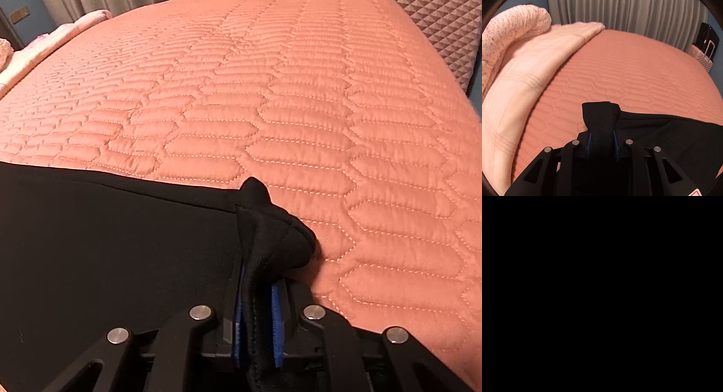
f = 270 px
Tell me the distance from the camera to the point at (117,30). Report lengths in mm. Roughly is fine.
630
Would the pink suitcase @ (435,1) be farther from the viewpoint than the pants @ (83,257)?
Yes
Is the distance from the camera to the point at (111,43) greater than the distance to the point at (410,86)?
Yes
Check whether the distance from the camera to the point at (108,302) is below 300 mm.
Yes
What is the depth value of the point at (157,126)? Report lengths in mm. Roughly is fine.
240
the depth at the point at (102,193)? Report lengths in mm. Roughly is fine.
184
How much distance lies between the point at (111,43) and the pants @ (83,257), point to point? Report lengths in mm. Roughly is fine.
598
